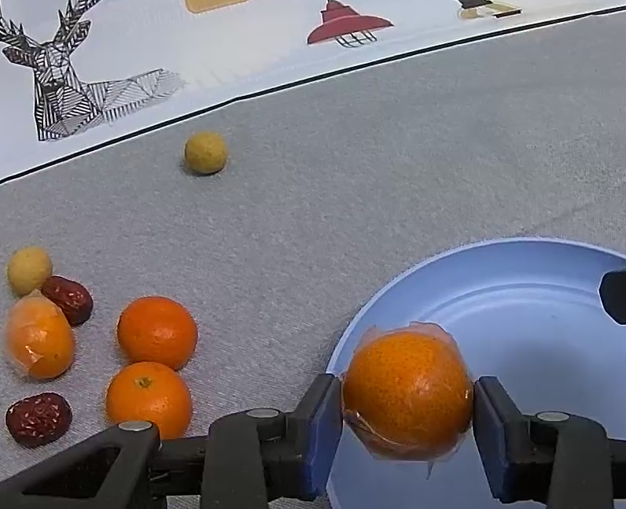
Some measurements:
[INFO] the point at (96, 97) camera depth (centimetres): 44.2
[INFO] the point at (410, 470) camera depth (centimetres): 22.2
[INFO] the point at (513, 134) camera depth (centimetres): 37.6
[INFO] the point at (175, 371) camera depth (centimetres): 27.0
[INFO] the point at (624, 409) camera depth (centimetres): 22.9
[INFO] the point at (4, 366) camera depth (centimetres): 27.6
